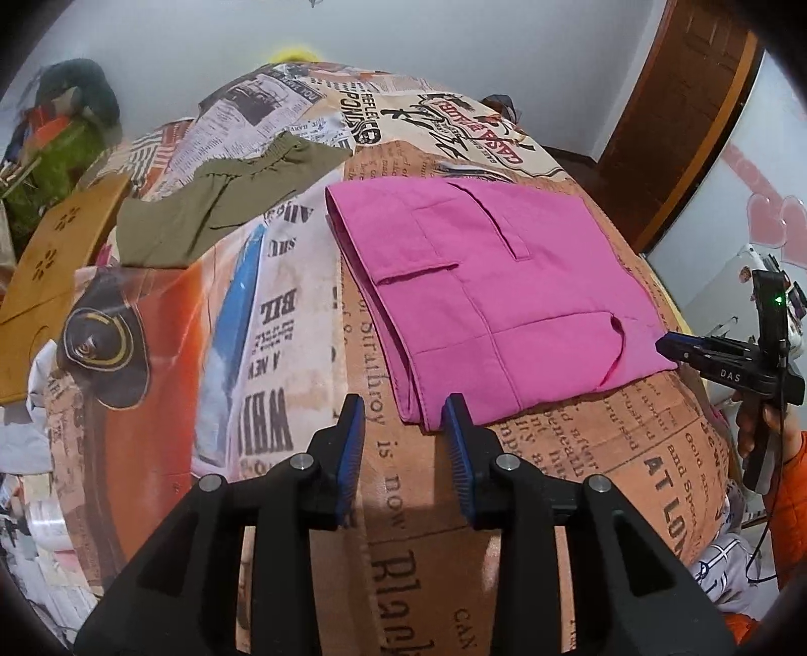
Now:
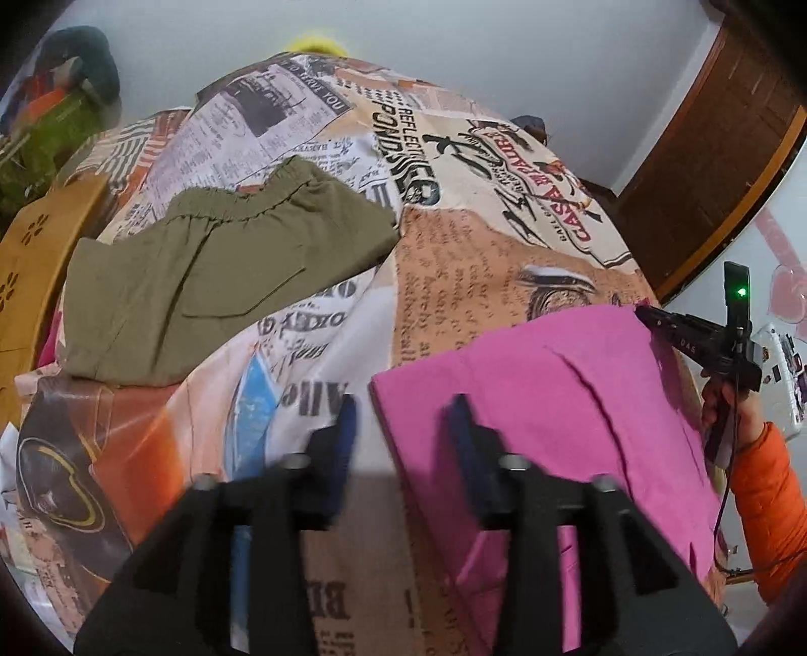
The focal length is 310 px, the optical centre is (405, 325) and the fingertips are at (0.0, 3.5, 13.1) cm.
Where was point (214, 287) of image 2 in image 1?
[232, 211]
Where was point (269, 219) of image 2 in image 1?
[269, 171]
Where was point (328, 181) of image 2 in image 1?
[310, 143]
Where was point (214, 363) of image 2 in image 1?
[232, 236]
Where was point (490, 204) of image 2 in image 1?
[425, 140]
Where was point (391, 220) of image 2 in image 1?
[347, 152]
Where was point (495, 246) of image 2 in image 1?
[421, 158]
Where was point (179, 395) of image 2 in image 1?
[207, 255]
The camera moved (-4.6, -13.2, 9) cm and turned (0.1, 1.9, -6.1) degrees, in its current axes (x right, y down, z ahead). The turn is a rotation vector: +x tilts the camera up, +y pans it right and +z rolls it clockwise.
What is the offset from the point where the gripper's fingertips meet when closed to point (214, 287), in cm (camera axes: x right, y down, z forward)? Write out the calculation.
In image 1: (232, 211)
Lens distortion: too large to triangulate
Depth ≈ 22.7 cm
Right of the camera ≈ -16.3 cm
Down from the camera ≈ -3.2 cm
From the fingertips = (right, down, depth) - fingertips = (-16.3, -3.2, 22.7) - (0.0, 3.5, 13.1) = (-16.3, -6.7, 9.6) cm
Between the fingers? no
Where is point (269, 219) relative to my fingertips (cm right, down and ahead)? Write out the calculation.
In image 1: (269, 171)
Lens distortion: too large to triangulate
Depth ≈ 27.4 cm
Right of the camera ≈ -13.5 cm
Down from the camera ≈ -10.5 cm
From the fingertips = (right, down, depth) - fingertips = (-13.5, -10.5, 27.4) - (0.0, 3.5, 13.1) = (-13.5, -14.0, 14.3) cm
Between the fingers? no
